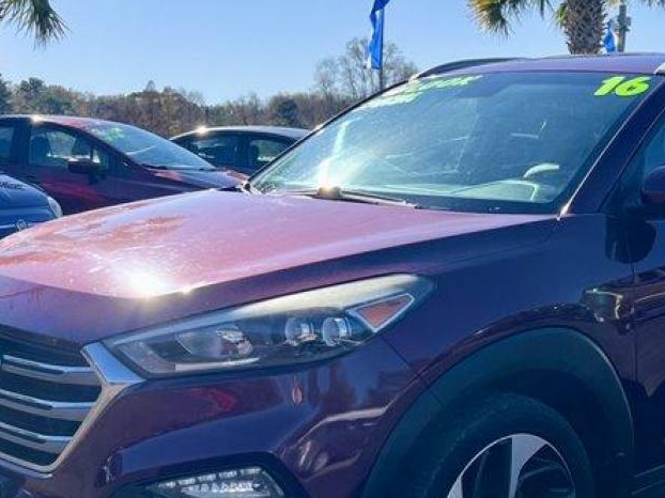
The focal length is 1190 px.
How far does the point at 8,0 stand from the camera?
61.1 feet

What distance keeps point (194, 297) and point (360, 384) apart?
18.3 inches

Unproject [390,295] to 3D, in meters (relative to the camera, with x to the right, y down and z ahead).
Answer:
(0.15, 0.12, 3.05)

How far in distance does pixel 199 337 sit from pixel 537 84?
191 centimetres

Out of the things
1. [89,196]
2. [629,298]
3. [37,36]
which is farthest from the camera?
[37,36]

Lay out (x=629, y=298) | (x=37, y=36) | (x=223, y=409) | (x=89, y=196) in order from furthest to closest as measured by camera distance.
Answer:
(x=37, y=36), (x=89, y=196), (x=629, y=298), (x=223, y=409)

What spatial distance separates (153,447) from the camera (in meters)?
2.88

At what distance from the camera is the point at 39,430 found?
10.2ft

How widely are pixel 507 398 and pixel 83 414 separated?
110cm

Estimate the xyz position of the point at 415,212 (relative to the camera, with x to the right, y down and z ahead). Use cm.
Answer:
(25, -11, 360)

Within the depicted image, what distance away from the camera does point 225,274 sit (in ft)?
10.1

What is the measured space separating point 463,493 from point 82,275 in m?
1.18

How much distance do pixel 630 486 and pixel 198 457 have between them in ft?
4.66

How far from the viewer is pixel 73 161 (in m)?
9.49

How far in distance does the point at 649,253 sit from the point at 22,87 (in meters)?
31.5

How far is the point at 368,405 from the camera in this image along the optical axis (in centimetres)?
292

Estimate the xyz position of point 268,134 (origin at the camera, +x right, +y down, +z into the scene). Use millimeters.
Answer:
(-745, -1373, 14307)

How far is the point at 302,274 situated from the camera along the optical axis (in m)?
3.05

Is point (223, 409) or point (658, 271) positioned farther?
point (658, 271)

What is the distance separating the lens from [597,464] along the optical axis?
3.52 metres

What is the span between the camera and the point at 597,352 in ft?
11.1

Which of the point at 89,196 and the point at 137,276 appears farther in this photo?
the point at 89,196

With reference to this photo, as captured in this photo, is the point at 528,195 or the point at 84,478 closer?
the point at 84,478
